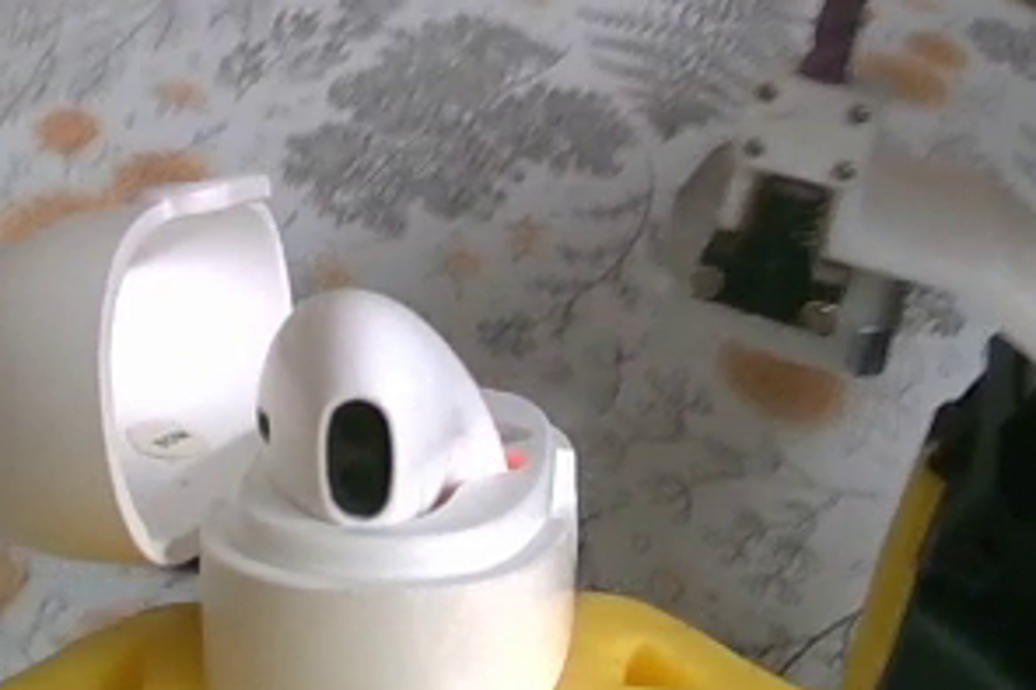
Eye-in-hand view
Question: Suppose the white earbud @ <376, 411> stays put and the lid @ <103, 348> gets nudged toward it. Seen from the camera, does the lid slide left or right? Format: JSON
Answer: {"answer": "right"}

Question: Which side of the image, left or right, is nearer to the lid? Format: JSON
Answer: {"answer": "left"}

